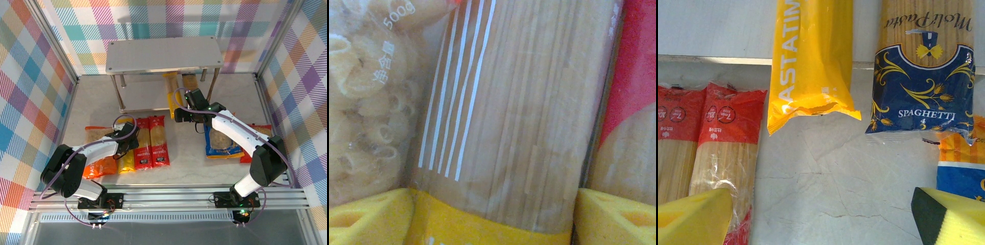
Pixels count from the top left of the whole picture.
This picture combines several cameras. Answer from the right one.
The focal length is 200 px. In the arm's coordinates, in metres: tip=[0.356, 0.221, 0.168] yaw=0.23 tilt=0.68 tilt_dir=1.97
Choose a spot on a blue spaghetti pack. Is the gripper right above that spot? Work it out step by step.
Blue spaghetti pack: pixel (921, 86)
Where the gripper would land: (839, 178)
Offset right in the image ≈ 0.070 m
Offset up in the image ≈ 0.073 m
Image right, in the arm's axes = (cos(yaw), sin(yaw)) = (cos(0.23), sin(0.23)) = (0.974, 0.228)
Image up, in the arm's axes = (-sin(yaw), cos(yaw)) = (-0.228, 0.974)
Move = offset right * image right + offset up * image up = 0.070 * (0.974, 0.228) + 0.073 * (-0.228, 0.974) = (0.052, 0.087) m
New position = tip + move = (0.356, 0.221) + (0.052, 0.087) = (0.408, 0.308) m
Distance to move = sqrt(0.052^2 + 0.087^2) = 0.101 m
Lined up (within 0.02 m)? 0.101 >= 0.02, so no
